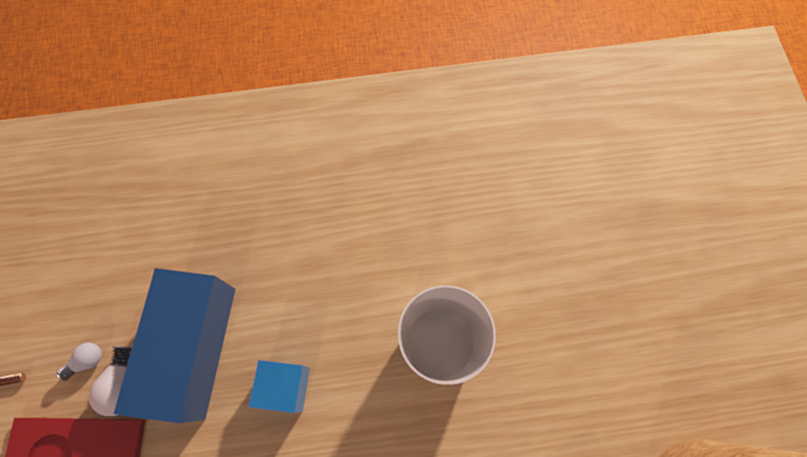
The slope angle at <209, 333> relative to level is 90°.
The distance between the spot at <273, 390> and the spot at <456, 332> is 166 mm.
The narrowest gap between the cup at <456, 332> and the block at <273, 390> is 83 mm.
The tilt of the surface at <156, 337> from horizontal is 0°.
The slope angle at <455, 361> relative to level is 0°.
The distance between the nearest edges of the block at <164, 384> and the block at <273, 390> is 45 mm.
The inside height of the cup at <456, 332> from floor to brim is 74 mm.
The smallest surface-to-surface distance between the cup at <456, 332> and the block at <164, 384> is 158 mm.
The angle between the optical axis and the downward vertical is 18°.
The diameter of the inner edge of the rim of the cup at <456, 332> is 72 mm.
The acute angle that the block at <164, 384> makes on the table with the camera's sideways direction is 83°.
